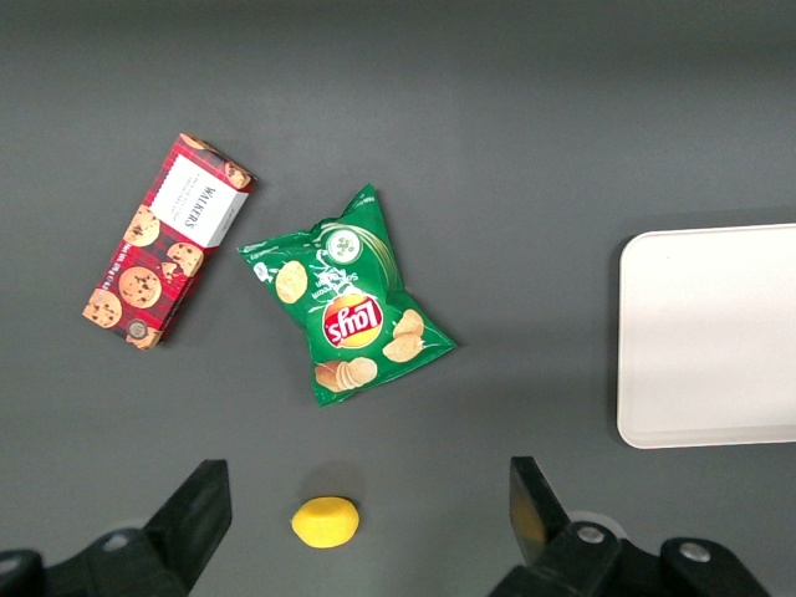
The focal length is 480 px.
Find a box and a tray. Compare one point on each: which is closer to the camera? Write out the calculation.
Box: pixel (200, 189), depth: about 48.3 cm
Tray: pixel (705, 295), depth: about 54.3 cm
Compare the depths: 48.3 < 54.3
Closer: box
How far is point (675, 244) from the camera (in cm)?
53.1
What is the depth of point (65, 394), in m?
0.565
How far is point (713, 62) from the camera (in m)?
0.504
